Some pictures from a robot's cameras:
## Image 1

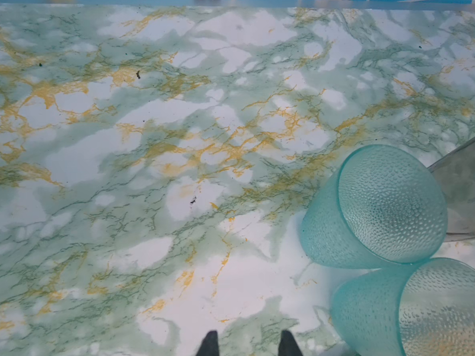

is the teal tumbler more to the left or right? right
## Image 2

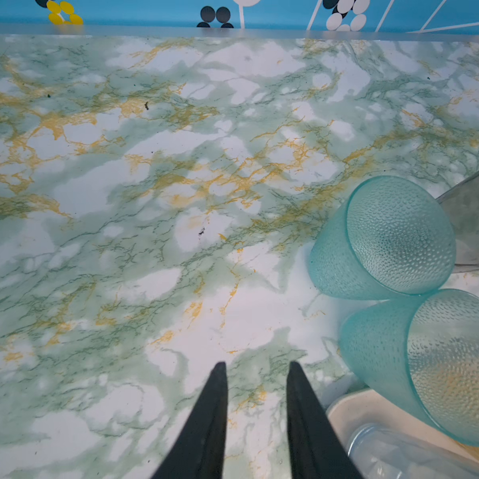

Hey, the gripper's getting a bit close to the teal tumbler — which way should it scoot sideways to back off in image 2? left
